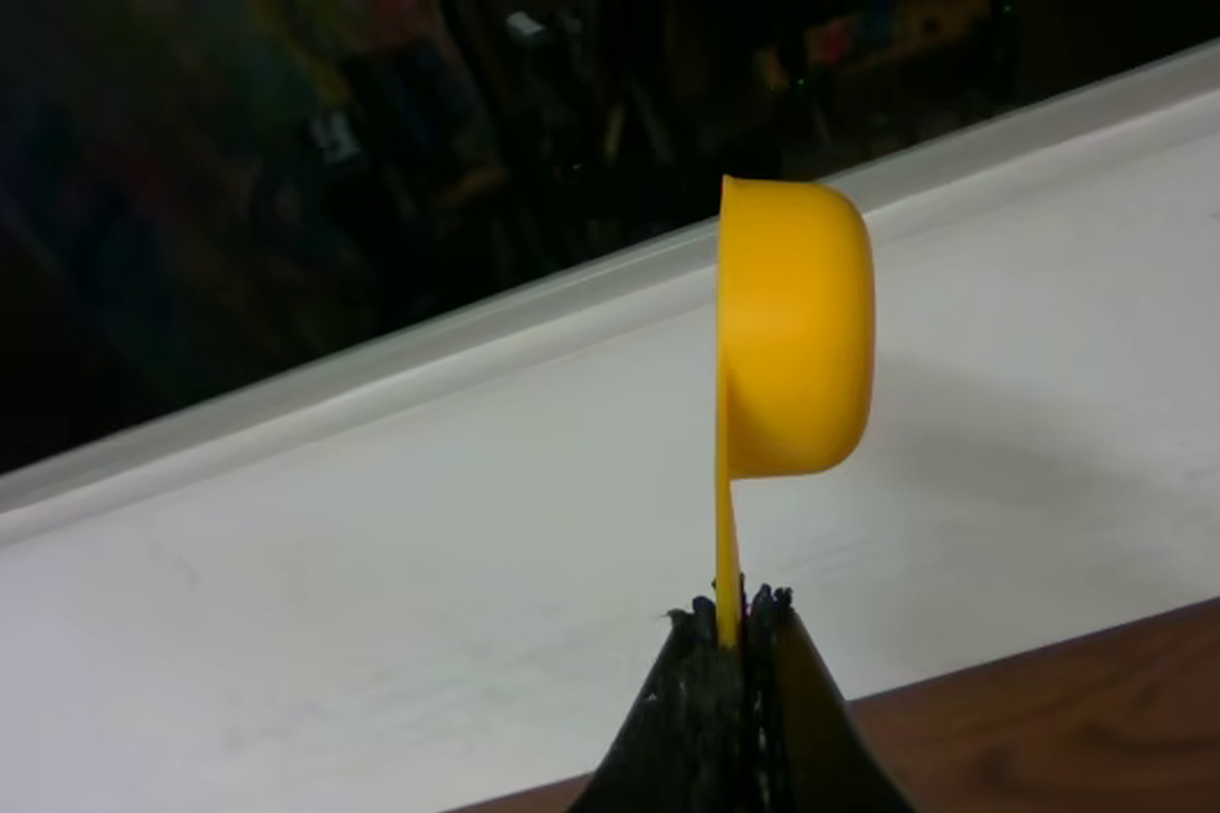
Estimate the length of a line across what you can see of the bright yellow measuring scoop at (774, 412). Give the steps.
Physical size: about 2.3 cm
Opposite edges: (719, 412), (866, 414)
Size in the image = sqrt((866 - 719)^2 + (414 - 412)^2) = 147 px
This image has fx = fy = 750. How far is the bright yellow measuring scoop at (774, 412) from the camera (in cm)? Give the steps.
Distance = focal length * physical size / size in the image = 750 * 2.3 / 147 = 11.7 cm
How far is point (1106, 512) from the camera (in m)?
0.49
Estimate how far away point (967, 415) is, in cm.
44.6
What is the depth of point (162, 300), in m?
1.50
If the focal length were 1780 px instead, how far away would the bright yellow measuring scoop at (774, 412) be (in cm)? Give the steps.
Distance = focal length * physical size / size in the image = 1780 * 2.3 / 147 = 27.9 cm
